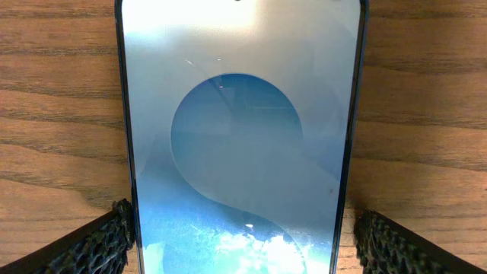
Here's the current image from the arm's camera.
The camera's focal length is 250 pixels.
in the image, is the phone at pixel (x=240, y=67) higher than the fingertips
yes

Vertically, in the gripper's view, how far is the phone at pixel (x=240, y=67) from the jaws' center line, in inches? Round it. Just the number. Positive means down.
-2

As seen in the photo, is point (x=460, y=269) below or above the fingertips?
below

